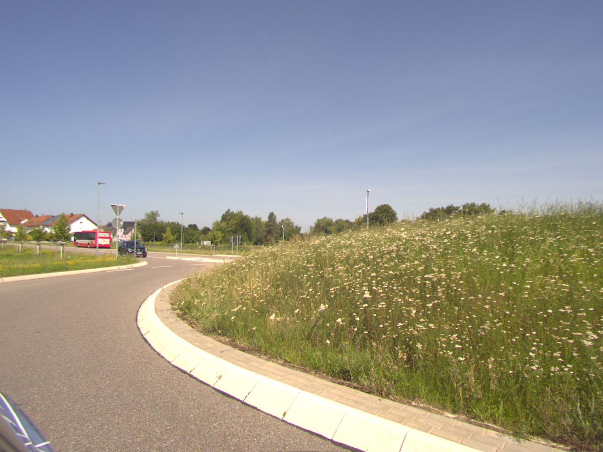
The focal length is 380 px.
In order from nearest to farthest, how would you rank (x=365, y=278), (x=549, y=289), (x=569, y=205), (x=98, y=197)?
(x=549, y=289)
(x=365, y=278)
(x=569, y=205)
(x=98, y=197)

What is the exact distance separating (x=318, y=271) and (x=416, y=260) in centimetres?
160

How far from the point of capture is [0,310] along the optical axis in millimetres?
8165

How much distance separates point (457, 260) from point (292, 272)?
2.92 m

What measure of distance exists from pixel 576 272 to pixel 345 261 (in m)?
3.49

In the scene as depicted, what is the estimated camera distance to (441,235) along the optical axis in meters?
7.30

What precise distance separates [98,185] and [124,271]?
16983 millimetres

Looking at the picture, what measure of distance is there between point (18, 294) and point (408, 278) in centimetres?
1103

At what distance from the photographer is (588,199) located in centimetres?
803

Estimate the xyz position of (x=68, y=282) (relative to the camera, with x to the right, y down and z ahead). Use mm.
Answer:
(-8564, 2018, 14041)

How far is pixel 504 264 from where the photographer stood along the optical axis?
5.40m

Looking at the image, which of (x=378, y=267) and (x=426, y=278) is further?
(x=378, y=267)

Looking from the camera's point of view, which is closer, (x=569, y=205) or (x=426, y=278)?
(x=426, y=278)

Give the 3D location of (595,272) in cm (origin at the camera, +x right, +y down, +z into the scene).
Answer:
(365, 56, 459)

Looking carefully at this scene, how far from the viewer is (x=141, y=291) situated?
11.1 m

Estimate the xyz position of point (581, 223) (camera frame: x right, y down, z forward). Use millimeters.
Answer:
(4998, -51, 6588)

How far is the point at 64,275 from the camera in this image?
16789 mm

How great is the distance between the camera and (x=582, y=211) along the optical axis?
8.29m

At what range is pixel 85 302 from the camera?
9.29 m

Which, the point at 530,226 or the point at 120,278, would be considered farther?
the point at 120,278

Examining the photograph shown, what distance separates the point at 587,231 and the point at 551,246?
85 cm

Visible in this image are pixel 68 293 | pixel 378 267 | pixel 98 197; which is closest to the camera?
pixel 378 267

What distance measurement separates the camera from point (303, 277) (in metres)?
6.77
